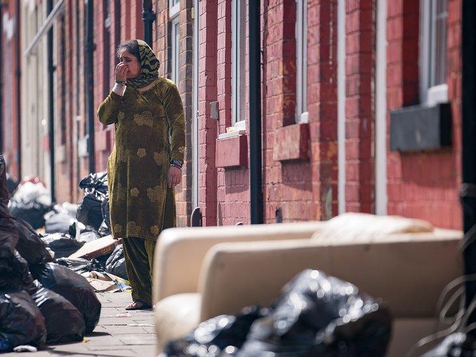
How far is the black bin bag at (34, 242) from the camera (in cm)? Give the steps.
Opposite edges: (14, 217), (50, 261)
True span: about 38.8 cm
Apparent span = sqrt((50 - 14)^2 + (261 - 217)^2) = 57 px
Focal length: about 2290 px
Distance = focal length * true span / apparent span = 2290 * 38.8 / 57 = 1558.8 cm
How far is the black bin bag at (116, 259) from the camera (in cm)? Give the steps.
Opposite edges: (119, 244), (125, 279)
True span: about 35.5 cm
Apparent span = sqrt((125 - 119)^2 + (279 - 244)^2) = 36 px
Distance = focal length * true span / apparent span = 2290 * 35.5 / 36 = 2258.2 cm
